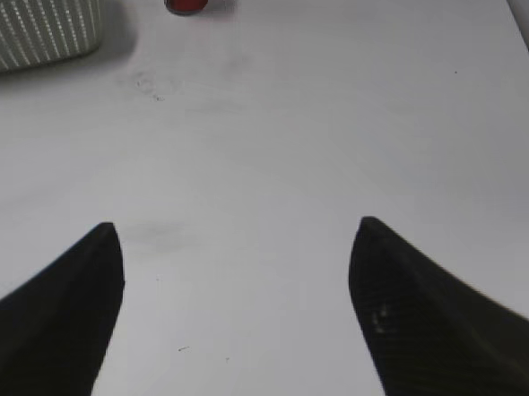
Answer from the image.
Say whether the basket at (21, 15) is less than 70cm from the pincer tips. Yes.
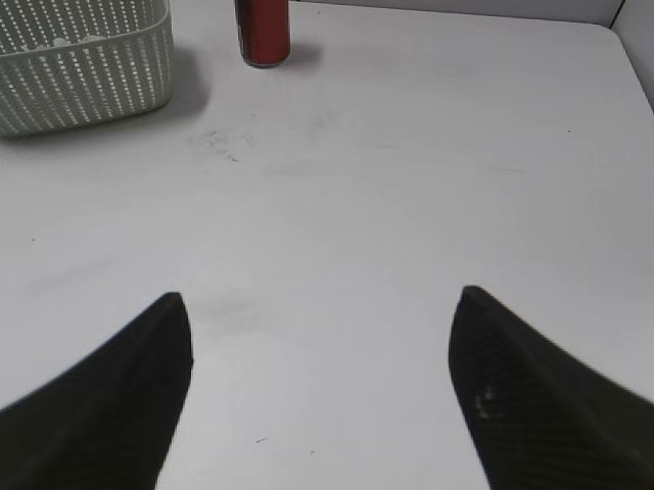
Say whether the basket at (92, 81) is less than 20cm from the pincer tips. No.
